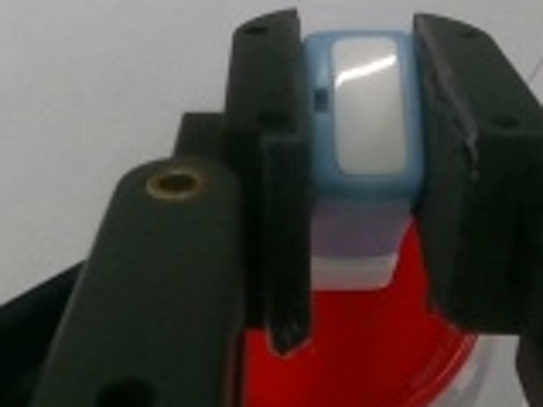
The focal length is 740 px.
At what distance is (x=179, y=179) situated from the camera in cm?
8.2

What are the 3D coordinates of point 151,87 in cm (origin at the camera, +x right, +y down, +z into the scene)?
(-3.1, -3.1, 19.7)

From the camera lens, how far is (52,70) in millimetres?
201

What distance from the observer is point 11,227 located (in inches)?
7.18

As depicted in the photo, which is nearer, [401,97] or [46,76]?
[401,97]

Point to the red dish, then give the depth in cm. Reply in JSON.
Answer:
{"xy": [356, 371], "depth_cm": 15.0}

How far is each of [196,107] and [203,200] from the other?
0.392 ft

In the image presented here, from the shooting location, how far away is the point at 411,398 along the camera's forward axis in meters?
0.146

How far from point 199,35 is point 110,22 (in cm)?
2.6

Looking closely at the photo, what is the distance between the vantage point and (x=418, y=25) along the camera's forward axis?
0.359 ft

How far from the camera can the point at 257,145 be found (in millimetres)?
85

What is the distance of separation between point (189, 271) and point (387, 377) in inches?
3.61

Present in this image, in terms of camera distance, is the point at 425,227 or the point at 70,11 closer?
the point at 425,227

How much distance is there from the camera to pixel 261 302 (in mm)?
91

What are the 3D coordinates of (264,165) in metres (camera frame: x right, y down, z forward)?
(-0.001, -0.004, 0.085)

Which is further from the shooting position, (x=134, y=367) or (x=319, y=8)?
(x=319, y=8)

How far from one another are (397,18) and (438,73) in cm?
11.2

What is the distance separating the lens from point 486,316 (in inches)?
3.65
